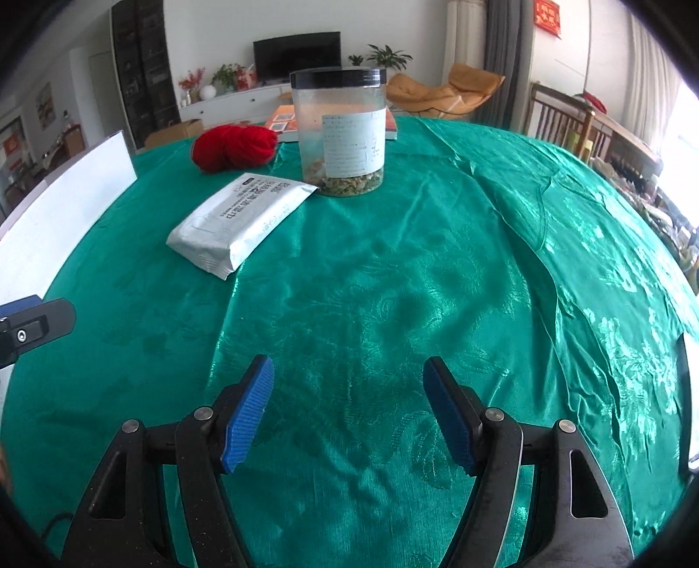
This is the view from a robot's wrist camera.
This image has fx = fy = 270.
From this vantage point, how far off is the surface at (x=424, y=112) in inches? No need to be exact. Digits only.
58
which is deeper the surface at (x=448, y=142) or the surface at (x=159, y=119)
surface at (x=159, y=119)
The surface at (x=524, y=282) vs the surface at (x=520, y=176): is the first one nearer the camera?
Yes
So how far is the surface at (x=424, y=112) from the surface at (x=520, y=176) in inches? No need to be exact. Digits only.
63
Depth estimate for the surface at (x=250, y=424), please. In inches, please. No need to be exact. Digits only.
3
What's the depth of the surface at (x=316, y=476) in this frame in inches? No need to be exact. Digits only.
4
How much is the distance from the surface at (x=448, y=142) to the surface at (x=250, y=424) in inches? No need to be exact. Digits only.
17
